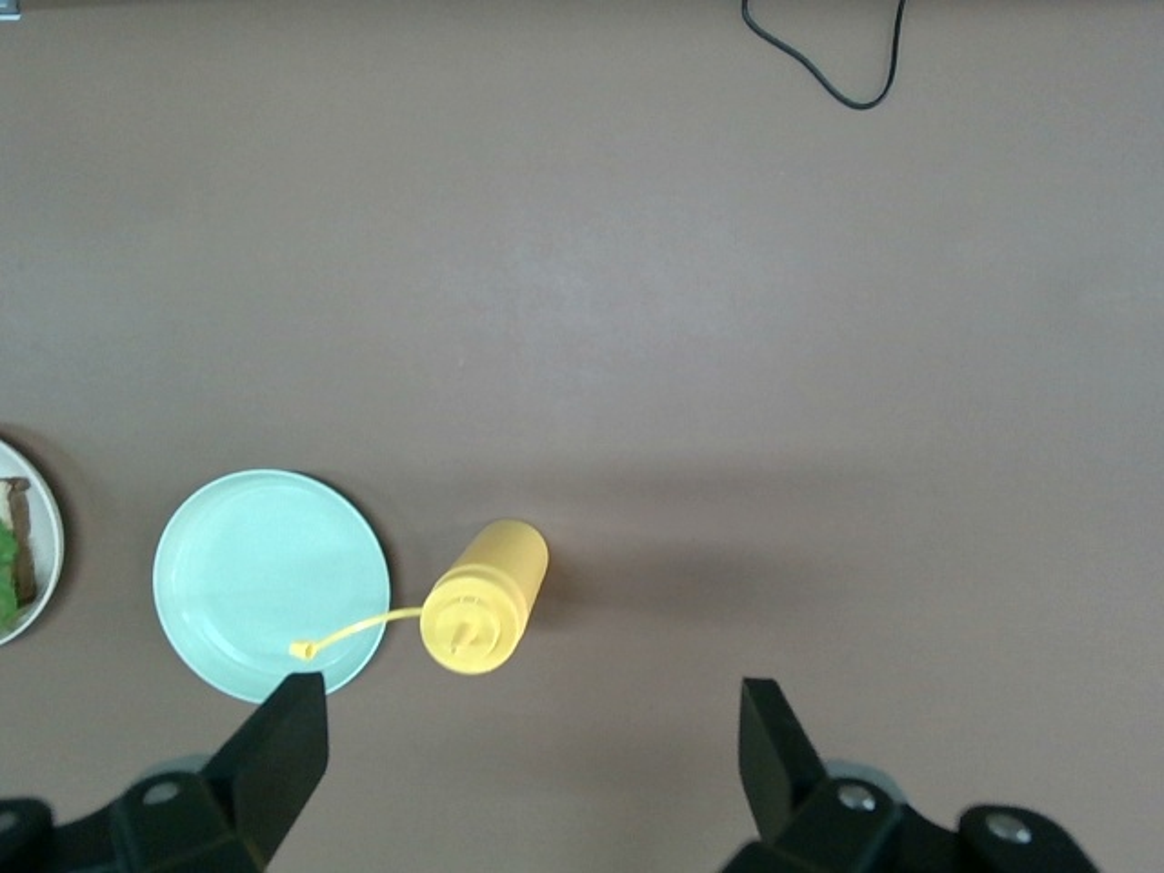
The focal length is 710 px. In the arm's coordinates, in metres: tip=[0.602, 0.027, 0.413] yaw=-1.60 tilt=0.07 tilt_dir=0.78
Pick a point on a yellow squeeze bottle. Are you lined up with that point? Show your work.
Yellow squeeze bottle: at (475, 617)
Spot straight below the gripper: (593, 476)
Error right in the picture ~ -0.065 m
Error up in the picture ~ -0.063 m
Picture right, in the arm's axes = (cos(yaw), sin(yaw)) = (cos(-1.60), sin(-1.60)) = (-0.029, -1.000)
Picture up, in the arm's axes = (-sin(yaw), cos(yaw)) = (1.000, -0.029)
Move = error right * picture right + error up * picture up = -0.065 * (-0.029, -1.000) + (-0.063) * (1.000, -0.029) = (-0.061, 0.067) m
New position = tip + move = (0.602, 0.027) + (-0.061, 0.067) = (0.541, 0.094) m
Length of the move = sqrt((-0.061)**2 + 0.067**2) = 0.091 m
Lined up (within 0.02 m)? 0.091 >= 0.02, so no
